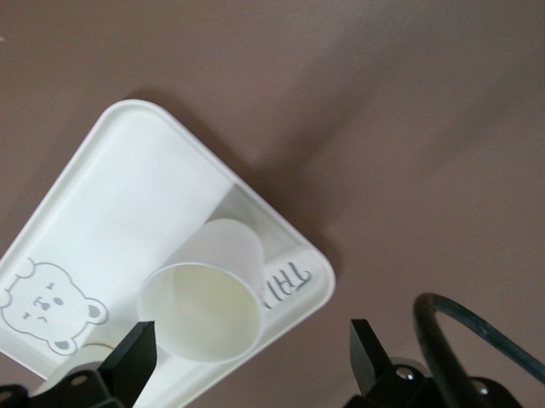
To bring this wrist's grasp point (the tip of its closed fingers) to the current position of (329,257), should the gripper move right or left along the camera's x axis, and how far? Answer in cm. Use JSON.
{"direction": "right", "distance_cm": 5.6}

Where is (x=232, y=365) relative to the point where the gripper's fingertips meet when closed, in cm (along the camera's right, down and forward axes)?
(-2.8, 9.1, 14.4)

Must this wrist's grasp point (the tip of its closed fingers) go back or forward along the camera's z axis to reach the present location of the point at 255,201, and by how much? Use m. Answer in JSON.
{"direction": "forward", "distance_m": 0.087}

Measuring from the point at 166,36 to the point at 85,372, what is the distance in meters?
0.201

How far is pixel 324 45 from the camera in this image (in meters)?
0.211

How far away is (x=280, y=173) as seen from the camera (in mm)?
246

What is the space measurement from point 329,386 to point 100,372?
27.1 cm

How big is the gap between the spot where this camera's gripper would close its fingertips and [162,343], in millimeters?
72

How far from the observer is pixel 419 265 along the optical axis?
0.265 meters

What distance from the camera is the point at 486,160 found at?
0.229 metres

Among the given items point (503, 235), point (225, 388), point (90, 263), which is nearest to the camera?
point (503, 235)

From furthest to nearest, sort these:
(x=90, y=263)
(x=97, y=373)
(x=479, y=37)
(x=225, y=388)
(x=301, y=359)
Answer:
(x=225, y=388), (x=301, y=359), (x=90, y=263), (x=479, y=37), (x=97, y=373)

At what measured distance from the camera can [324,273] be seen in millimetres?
269

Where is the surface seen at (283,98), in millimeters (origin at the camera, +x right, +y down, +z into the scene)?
(7, -74, 226)

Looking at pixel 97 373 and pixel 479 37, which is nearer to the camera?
pixel 97 373

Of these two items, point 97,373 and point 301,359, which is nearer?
point 97,373

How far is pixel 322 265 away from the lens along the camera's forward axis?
0.877ft

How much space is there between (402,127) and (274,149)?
9.0cm

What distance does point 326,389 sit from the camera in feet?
1.071

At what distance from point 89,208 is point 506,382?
0.400 meters

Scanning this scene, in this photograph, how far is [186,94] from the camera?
0.231 m

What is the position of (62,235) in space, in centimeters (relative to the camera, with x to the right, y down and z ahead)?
(-18.1, 2.5, 27.9)

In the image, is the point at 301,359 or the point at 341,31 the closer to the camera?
the point at 341,31

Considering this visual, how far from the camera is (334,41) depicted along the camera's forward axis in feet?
0.688

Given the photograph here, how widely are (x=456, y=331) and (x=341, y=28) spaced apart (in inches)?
10.33

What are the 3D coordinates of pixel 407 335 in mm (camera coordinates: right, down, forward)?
(119, 116, 292)

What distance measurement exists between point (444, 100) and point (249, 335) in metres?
0.199
